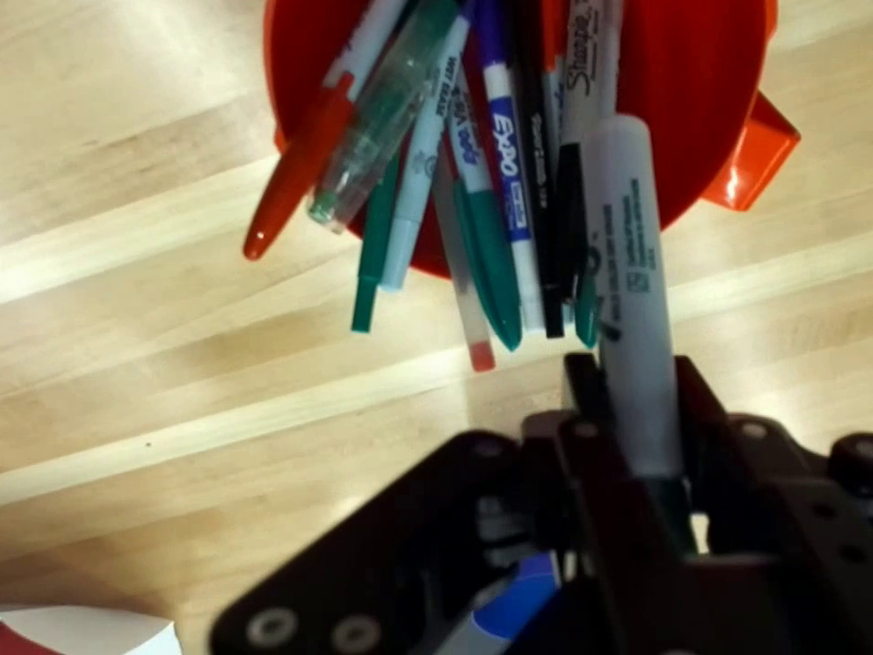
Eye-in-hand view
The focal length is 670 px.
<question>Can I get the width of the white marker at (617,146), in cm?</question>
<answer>1.6 cm</answer>
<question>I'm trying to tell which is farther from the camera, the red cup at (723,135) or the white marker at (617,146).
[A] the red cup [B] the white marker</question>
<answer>[A]</answer>
